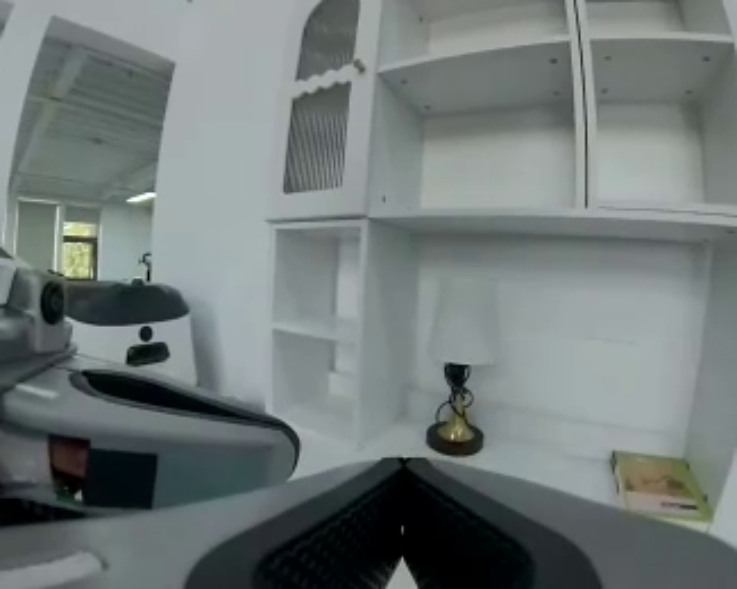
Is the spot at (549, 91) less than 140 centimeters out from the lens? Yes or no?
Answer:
Yes
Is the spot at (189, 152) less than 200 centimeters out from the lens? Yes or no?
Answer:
Yes
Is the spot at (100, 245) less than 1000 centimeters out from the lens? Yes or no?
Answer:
Yes
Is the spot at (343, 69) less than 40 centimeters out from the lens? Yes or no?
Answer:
No
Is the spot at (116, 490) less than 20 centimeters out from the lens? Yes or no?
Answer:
Yes
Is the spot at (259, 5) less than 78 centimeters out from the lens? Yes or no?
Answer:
No
